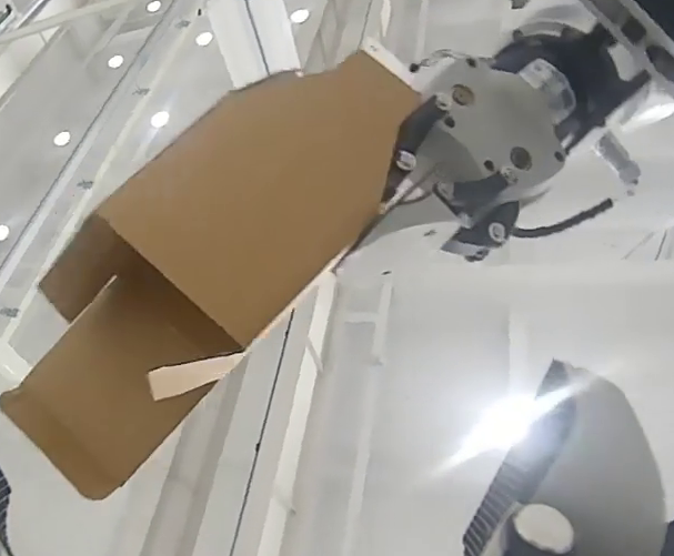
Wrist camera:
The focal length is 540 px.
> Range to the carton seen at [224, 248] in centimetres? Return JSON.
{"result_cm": 20.3}
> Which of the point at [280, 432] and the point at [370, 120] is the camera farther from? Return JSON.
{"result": "point at [280, 432]"}
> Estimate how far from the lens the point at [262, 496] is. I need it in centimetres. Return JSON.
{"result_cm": 395.6}
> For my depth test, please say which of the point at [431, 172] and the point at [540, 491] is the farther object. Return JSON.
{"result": "point at [431, 172]"}
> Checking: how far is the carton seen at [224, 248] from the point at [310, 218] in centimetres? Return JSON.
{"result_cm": 3.7}
